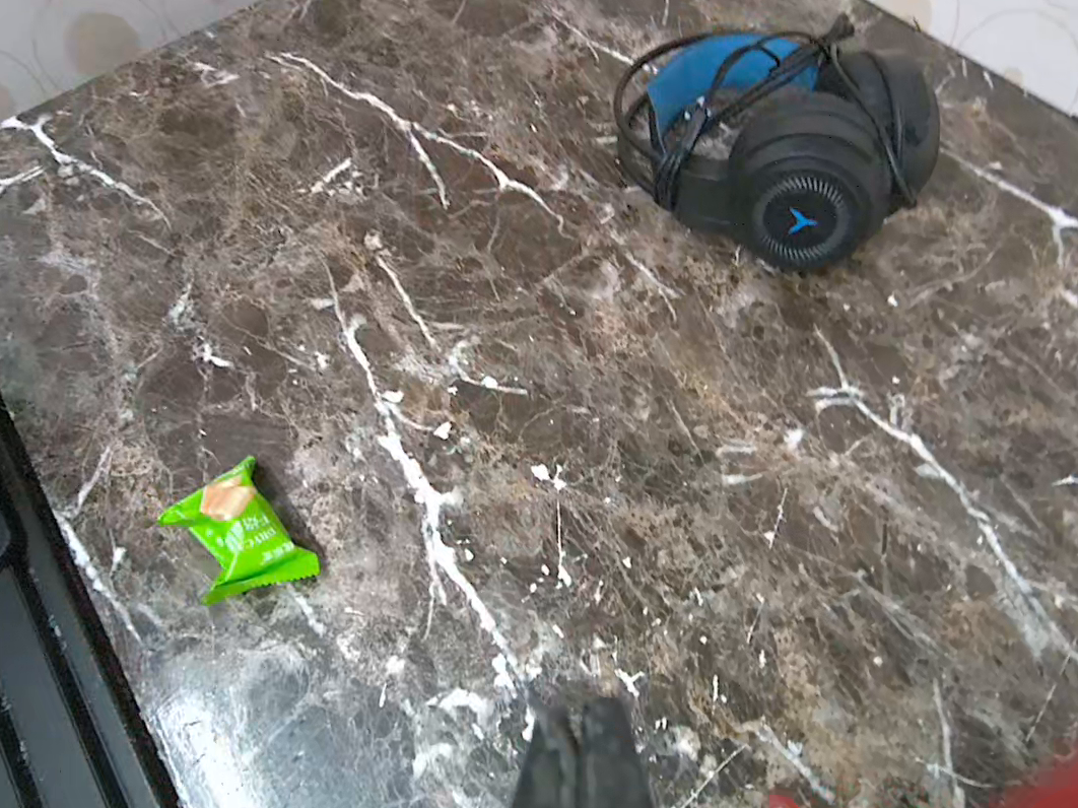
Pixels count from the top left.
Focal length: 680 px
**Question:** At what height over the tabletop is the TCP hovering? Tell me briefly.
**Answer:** The drop is 25.6 centimetres.

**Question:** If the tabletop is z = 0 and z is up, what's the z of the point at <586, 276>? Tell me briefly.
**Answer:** Its height is 0.0 centimetres.

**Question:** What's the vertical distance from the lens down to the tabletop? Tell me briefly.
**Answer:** It's 36.3 centimetres up.

